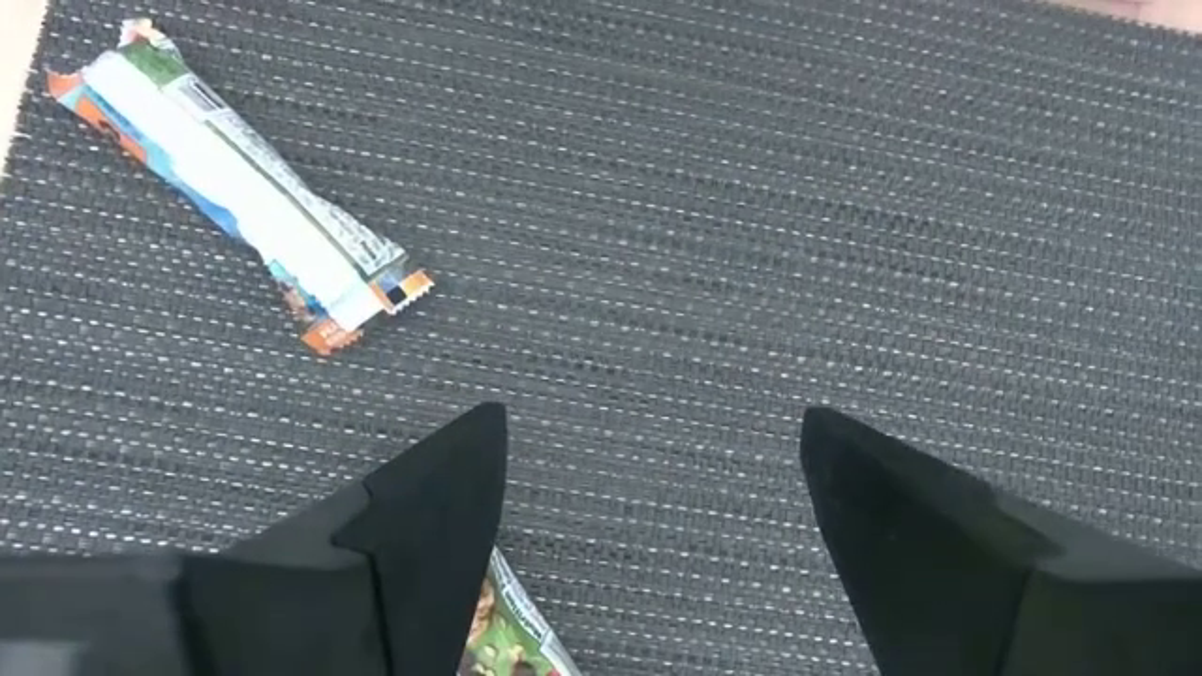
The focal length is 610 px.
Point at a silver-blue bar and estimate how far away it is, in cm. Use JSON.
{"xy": [254, 179], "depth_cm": 17.9}
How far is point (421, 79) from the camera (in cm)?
20.9
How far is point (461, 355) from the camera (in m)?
0.200
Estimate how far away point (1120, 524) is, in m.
0.212
